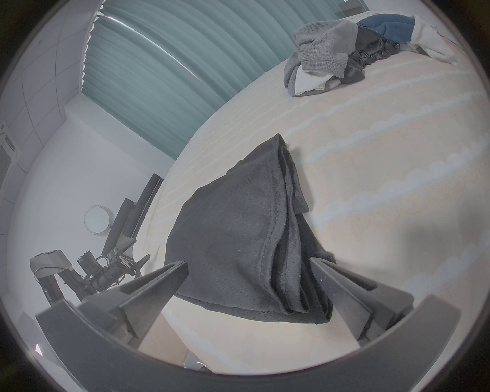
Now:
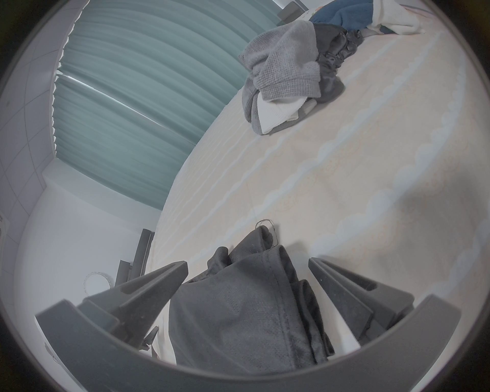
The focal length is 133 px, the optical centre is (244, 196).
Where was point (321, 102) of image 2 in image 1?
[344, 83]
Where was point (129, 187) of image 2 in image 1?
[149, 131]
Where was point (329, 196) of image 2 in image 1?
[328, 130]
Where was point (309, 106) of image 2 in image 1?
[334, 83]
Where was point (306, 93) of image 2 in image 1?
[333, 72]
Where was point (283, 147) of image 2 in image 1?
[307, 105]
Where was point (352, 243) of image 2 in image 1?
[336, 151]
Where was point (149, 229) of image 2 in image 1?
[160, 175]
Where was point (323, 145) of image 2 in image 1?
[334, 106]
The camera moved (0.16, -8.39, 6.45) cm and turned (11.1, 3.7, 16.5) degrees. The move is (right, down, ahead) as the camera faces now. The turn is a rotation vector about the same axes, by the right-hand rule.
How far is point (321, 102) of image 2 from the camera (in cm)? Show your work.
In image 1: (344, 83)
Lens distortion: too large to triangulate
Estimated depth ≈ 14.8 cm
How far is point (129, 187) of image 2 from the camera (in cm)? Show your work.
In image 1: (149, 131)
Lens distortion: too large to triangulate
Estimated depth ≈ 181.0 cm
